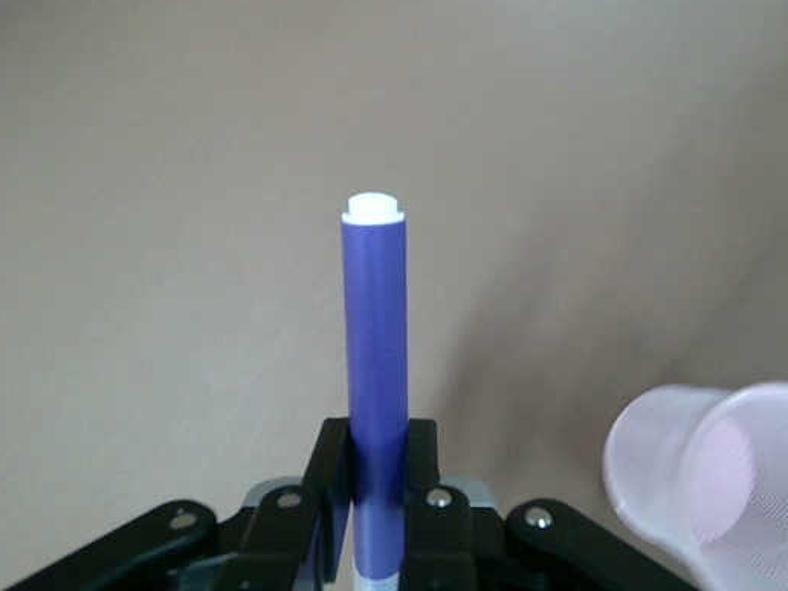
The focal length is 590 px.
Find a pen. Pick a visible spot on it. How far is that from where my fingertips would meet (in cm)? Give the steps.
Where the fingertips would meet: pixel (376, 454), depth ≈ 16.4 cm
Pen: pixel (376, 364), depth ≈ 13.8 cm
Forward = object depth - fingertip depth = 13.8 - 16.4 = -2.6 cm
Right of the fingertips ≈ 0.2 cm
Down from the fingertips ≈ -3.1 cm
Straight-line distance = √(forward² + right² + down²) = √((-2.6)² + 0.2² + (-3.1)²) = 4.1 cm
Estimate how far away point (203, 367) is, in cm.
32.2
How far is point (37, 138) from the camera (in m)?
0.346
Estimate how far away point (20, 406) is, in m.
0.314
